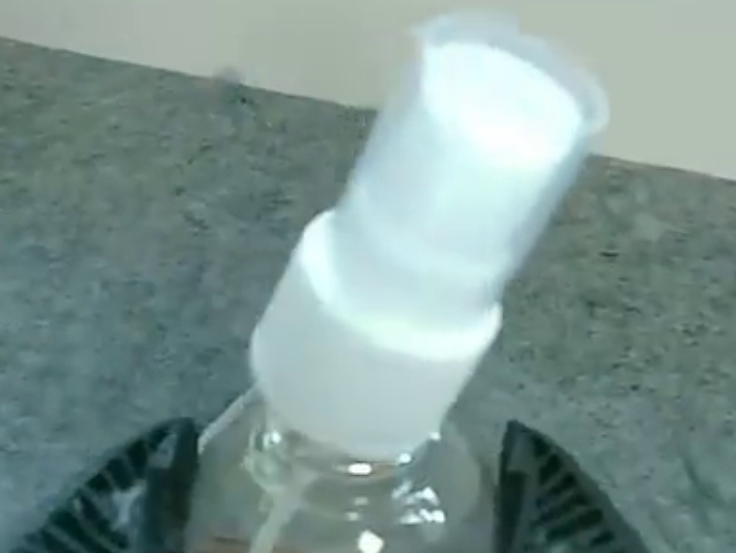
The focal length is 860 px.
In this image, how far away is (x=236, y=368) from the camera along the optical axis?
9.26 inches

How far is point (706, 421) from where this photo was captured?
22.5 centimetres

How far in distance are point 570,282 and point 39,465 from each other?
0.513 feet

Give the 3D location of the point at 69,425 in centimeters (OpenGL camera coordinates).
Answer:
(-7.8, -3.9, -22.1)

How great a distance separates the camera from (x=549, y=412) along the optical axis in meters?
0.227

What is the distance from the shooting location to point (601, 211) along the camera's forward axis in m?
0.279

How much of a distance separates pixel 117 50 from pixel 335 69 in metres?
0.095

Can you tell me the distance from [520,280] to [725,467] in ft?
0.244

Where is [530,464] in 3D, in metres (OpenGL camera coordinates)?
(0.021, -0.025, -0.115)

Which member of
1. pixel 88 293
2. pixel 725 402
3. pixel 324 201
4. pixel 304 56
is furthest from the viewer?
pixel 304 56

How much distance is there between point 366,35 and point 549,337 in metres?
0.127

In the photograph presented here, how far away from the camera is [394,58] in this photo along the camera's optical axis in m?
0.303

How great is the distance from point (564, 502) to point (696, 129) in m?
0.208

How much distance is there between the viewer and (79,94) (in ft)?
1.069

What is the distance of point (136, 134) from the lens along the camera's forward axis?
0.308 m

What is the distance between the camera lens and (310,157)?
29.9 cm

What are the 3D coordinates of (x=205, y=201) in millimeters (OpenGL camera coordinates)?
(-54, 25, -283)

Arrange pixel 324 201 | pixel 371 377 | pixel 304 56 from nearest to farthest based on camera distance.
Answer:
1. pixel 371 377
2. pixel 324 201
3. pixel 304 56

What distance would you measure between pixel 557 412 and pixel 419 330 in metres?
0.140

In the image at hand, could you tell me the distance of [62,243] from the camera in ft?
0.882

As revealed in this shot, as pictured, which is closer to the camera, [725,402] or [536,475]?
[536,475]

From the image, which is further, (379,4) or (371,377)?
(379,4)

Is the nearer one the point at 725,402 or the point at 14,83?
the point at 725,402
